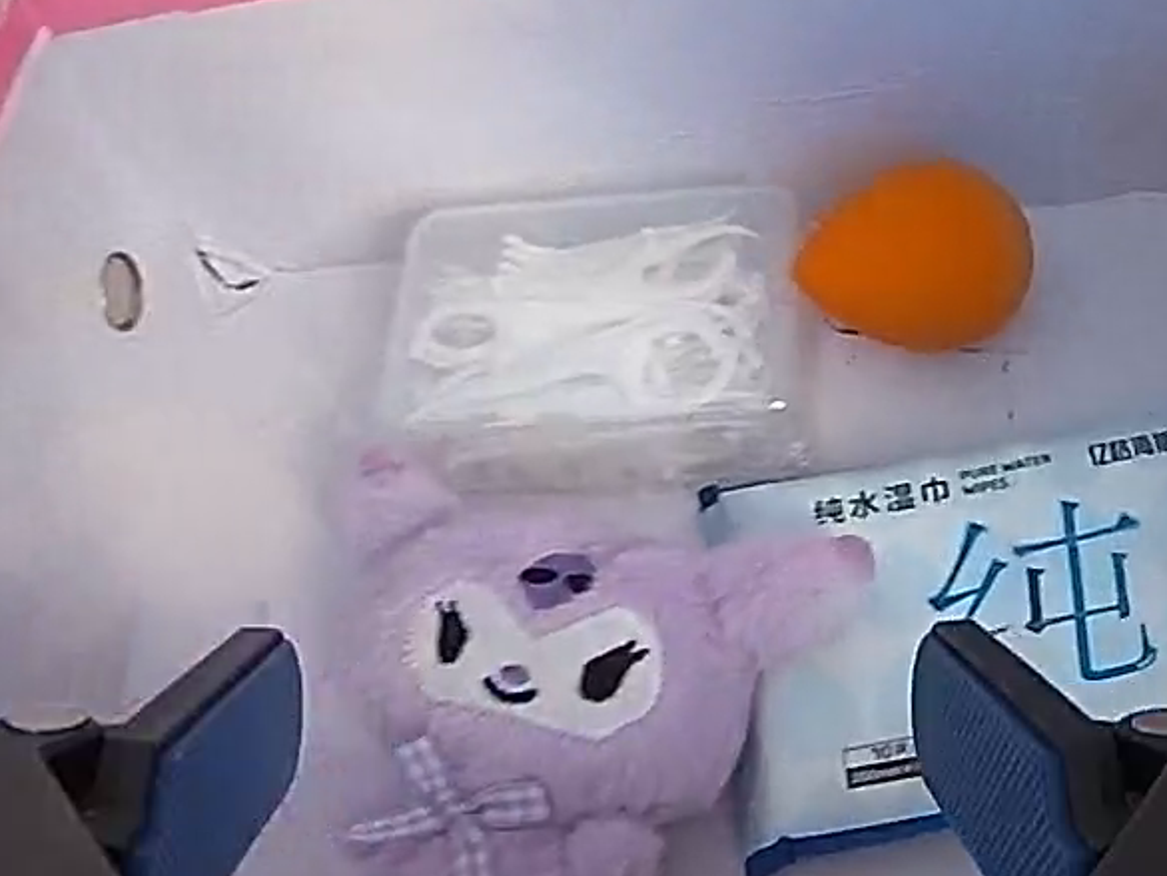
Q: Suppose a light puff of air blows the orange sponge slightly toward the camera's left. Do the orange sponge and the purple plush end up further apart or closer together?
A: Closer together
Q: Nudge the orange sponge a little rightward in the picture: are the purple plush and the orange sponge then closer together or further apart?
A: Further apart
